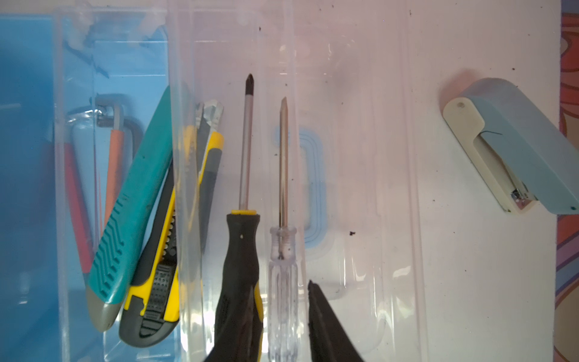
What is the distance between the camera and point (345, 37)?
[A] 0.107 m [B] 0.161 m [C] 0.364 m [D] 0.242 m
[D]
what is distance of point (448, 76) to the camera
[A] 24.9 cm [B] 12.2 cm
[A]
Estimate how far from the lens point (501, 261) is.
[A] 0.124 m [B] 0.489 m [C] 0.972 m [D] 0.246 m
[D]
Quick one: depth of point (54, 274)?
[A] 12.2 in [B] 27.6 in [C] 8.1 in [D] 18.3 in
[C]
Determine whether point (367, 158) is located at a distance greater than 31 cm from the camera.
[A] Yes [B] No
[B]
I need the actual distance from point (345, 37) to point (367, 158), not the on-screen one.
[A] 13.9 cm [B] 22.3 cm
[A]
